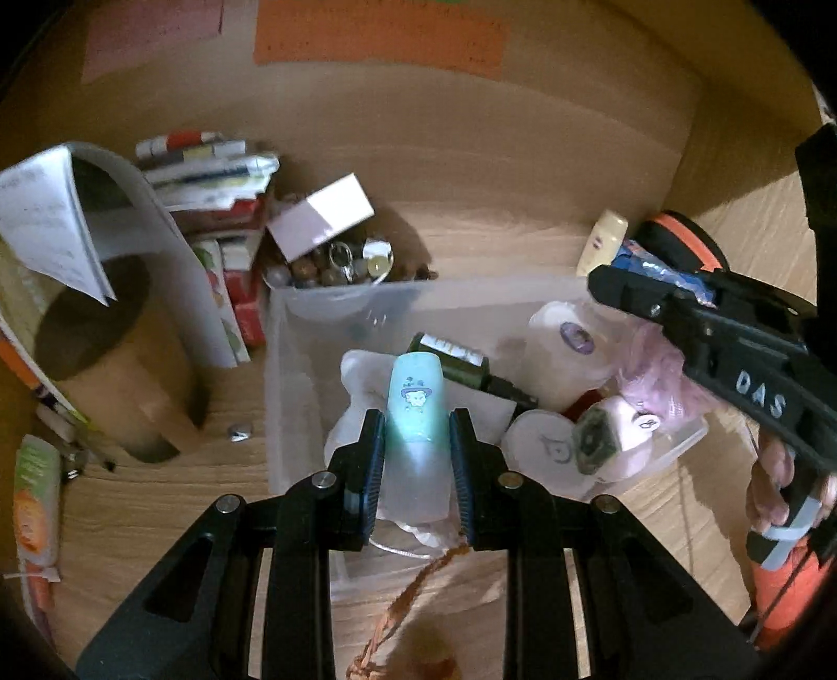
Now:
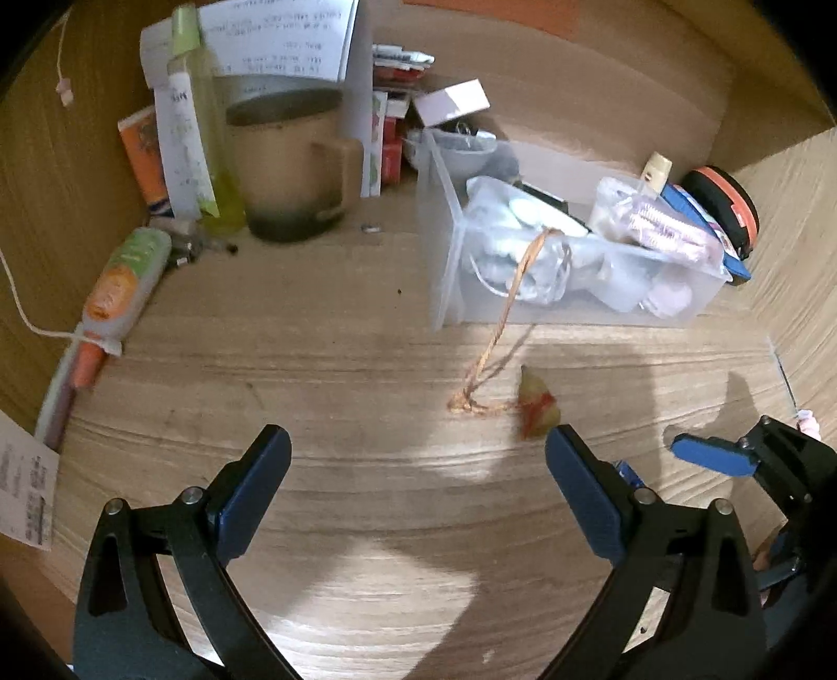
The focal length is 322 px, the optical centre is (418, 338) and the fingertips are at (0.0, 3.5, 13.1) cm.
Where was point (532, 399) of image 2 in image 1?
[429, 666]
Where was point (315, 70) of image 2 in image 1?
[83, 285]
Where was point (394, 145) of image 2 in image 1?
[248, 304]
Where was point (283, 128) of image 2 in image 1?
[83, 380]
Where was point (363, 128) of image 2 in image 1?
[201, 294]
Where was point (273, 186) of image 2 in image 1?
[111, 424]
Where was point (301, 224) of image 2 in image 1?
[157, 452]
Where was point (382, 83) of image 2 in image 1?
[205, 229]
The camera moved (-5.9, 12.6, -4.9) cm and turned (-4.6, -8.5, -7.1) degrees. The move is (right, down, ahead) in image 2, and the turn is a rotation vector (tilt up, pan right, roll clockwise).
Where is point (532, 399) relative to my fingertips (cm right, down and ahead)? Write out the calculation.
In image 1: (429, 666)
Lens distortion: too large to triangulate
Depth by eye ≈ 15.9 cm
Right of the camera ≈ 5.9 cm
Down from the camera ≈ 3.2 cm
From the fingertips = (right, down, depth) - fingertips = (5.9, 3.2, 15.9) - (0.0, 3.5, 13.1) = (5.9, -0.3, 2.8) cm
Between the fingers? no
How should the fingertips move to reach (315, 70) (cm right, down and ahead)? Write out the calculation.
In image 1: (83, 285)
Lens distortion: too large to triangulate
Depth by eye ≈ 14.5 cm
Right of the camera ≈ -6.6 cm
Down from the camera ≈ -17.3 cm
From the fingertips = (right, down, depth) - fingertips = (-6.6, -17.3, 14.5) - (0.0, 3.5, 13.1) = (-6.6, -20.8, 1.4) cm
Between the fingers? no
